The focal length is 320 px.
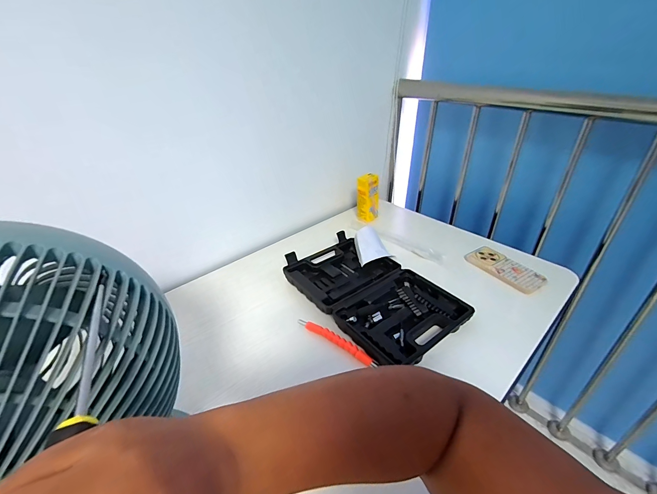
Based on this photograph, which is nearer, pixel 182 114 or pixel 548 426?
pixel 182 114

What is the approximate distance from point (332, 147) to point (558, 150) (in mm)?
607

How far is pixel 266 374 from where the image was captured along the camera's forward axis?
0.516 metres

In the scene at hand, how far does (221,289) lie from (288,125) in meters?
0.544

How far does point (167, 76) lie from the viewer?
0.834 metres

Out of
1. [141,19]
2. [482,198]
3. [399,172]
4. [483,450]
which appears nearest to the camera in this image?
[483,450]

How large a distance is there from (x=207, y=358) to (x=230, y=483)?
1.335 ft

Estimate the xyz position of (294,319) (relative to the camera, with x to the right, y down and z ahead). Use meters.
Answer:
(-0.064, 0.138, 0.599)

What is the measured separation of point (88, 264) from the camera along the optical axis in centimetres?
24.1

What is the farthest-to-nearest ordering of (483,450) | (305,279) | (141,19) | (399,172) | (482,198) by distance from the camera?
(399,172) → (482,198) → (141,19) → (305,279) → (483,450)

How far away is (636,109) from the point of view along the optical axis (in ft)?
2.051

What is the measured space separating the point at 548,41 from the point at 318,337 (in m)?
0.901

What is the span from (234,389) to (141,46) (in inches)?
33.57

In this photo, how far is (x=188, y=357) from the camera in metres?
0.531

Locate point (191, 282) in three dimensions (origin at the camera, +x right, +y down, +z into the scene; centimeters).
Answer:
(-31.8, 8.4, 73.6)

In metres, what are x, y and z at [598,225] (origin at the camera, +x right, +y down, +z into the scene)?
(0.695, -0.055, 0.813)

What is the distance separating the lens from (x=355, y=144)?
103.1 cm

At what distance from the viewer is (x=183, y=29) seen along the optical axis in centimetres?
81.4

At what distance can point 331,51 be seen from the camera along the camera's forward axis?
2.993ft

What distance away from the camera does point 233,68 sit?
2.892 ft

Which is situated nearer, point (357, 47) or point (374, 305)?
point (374, 305)

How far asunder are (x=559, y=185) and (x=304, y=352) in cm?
77.2

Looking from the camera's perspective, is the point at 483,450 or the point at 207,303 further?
the point at 207,303
